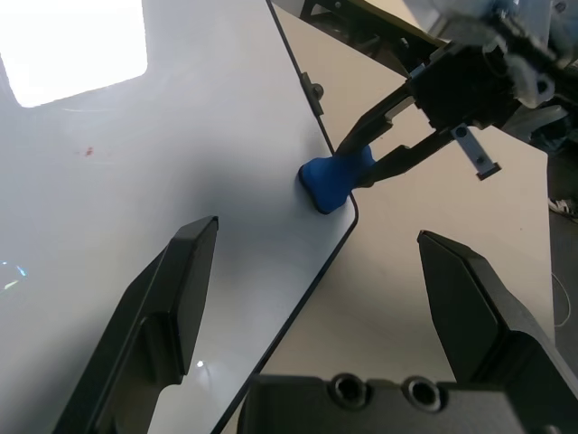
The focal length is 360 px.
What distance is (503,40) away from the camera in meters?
0.169

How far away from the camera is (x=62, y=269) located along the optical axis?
13.8cm

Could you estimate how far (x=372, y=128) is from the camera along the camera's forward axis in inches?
10.12

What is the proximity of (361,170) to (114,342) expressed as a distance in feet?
0.773

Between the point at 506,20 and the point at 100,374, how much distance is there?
202 millimetres

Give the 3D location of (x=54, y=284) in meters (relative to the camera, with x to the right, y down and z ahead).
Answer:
(-0.090, 0.025, 0.135)

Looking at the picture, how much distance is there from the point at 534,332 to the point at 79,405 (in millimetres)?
92

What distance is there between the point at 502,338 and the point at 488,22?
5.84 inches

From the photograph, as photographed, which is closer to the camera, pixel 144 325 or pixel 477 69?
pixel 144 325

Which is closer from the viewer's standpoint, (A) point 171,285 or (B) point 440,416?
(B) point 440,416

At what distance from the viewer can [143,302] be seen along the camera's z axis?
81mm

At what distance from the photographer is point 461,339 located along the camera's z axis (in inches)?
3.81

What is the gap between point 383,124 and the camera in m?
0.252

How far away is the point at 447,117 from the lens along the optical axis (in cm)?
21.4

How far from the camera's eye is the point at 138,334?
0.073 meters

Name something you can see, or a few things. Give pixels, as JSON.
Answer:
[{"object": "eraser", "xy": [327, 177]}]

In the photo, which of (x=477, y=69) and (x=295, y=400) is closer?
(x=295, y=400)

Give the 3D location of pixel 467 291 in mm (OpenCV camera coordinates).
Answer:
(48, 19, 96)
